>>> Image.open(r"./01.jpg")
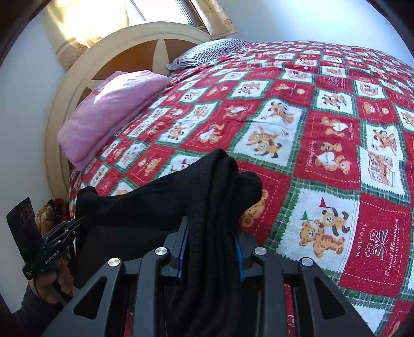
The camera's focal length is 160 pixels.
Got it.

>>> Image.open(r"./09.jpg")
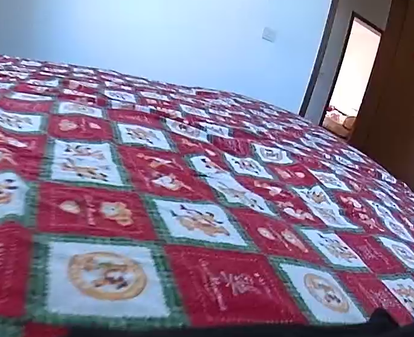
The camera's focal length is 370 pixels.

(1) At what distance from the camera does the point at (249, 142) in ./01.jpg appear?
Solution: About 8 inches.
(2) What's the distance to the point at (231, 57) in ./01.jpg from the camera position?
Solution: Looks like 25 inches.
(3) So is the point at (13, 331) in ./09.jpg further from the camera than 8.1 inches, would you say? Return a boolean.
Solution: False
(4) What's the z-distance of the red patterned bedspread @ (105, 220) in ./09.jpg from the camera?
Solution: Depth: 11 inches.
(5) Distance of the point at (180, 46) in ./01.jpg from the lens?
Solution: About 37 inches from the camera.
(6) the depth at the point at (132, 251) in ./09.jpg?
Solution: About 10 inches from the camera.
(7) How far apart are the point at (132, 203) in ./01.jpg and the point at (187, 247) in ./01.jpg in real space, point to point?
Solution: The distance is about 4 inches.
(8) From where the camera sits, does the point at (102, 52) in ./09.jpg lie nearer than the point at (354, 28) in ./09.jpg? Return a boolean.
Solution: True
